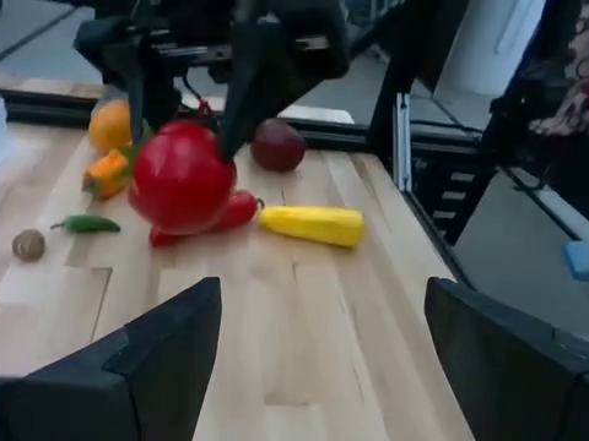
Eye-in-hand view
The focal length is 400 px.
Input: How far is the point at (542, 401) from me, looking through this camera? [centimeters] Round it. Spell it out.
Output: six centimetres
Input: Which one is deeper in the image, the point at (279, 146) or the point at (497, 206)?
Output: the point at (497, 206)
Input: depth from camera for the point at (76, 293)
[centimeters] Round it. Spell it out.
Output: thirty-four centimetres
Input: Give an estimate of the distance between the point at (568, 353) and the point at (212, 331). [centimeters] Round it. Spell it out.
Output: seven centimetres
Input: how far away is the point at (50, 56) from the camera in this shot
[centimeters] Round it. Spell it out.
Output: two hundred ninety-one centimetres
Input: Check whether the distance from the camera to the point at (568, 353) is below 16 centimetres.
Output: yes
